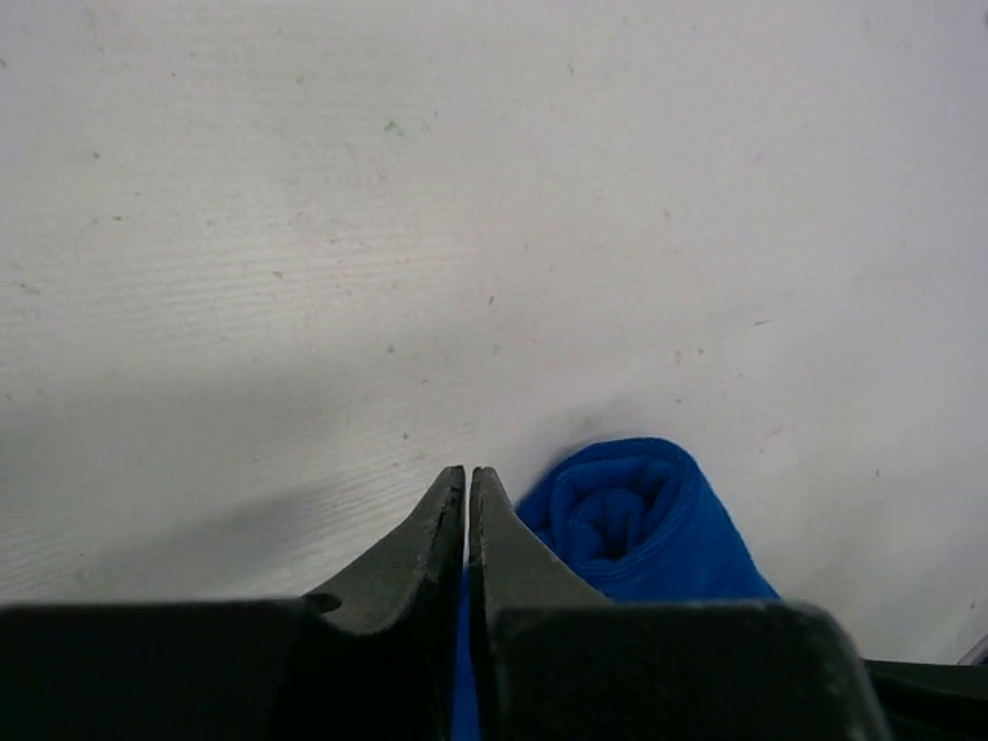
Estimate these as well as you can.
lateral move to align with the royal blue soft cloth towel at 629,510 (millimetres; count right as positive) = 57
